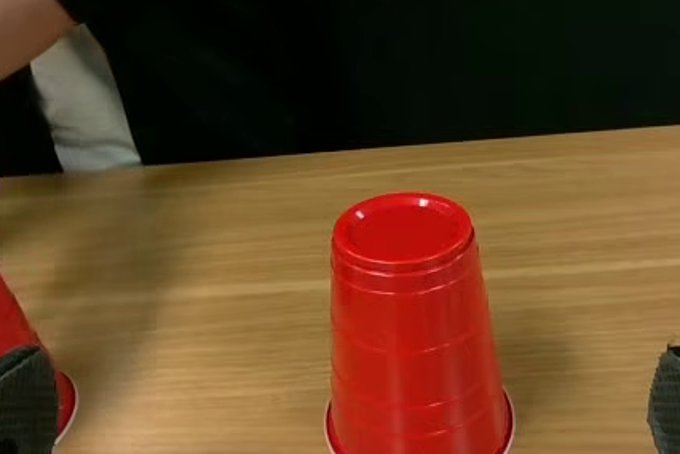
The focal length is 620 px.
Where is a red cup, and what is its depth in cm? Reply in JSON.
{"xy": [419, 419], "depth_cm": 26.8}
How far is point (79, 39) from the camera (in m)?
0.66
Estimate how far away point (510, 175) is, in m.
0.55
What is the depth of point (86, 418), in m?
0.34
